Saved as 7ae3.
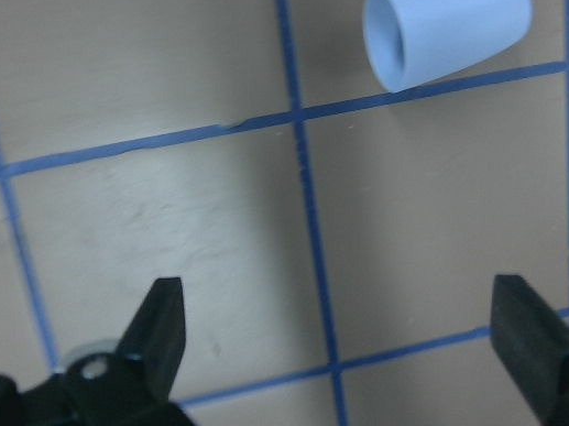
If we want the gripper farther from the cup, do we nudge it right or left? Left.
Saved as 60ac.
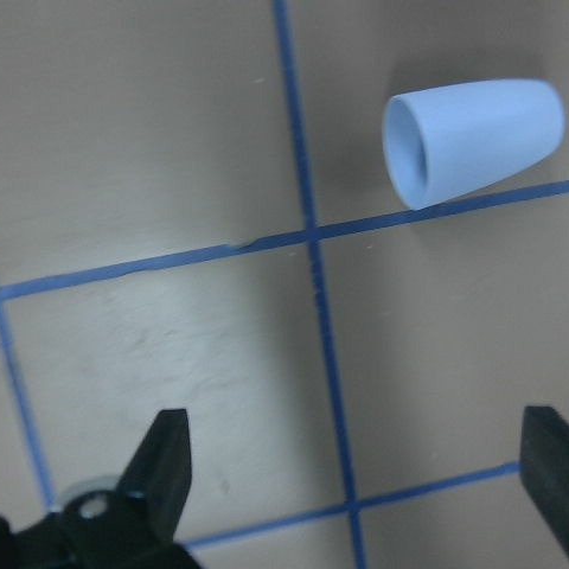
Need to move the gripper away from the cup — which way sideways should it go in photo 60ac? Left.
